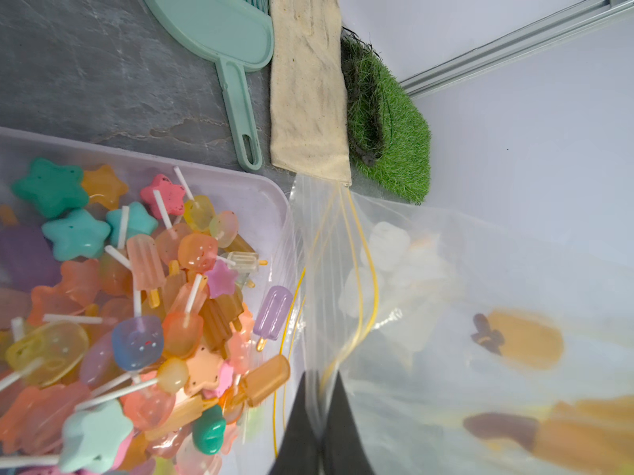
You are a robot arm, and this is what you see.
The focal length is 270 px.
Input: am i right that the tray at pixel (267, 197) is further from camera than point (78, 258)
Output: Yes
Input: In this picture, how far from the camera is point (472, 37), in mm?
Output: I'd say 510 millimetres.
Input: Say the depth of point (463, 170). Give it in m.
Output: The camera is 0.578 metres from point (463, 170).
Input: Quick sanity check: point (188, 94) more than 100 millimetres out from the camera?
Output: Yes
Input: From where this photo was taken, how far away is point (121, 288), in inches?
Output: 5.0 inches from the camera.
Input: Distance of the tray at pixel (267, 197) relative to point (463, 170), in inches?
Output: Roughly 20.1 inches.
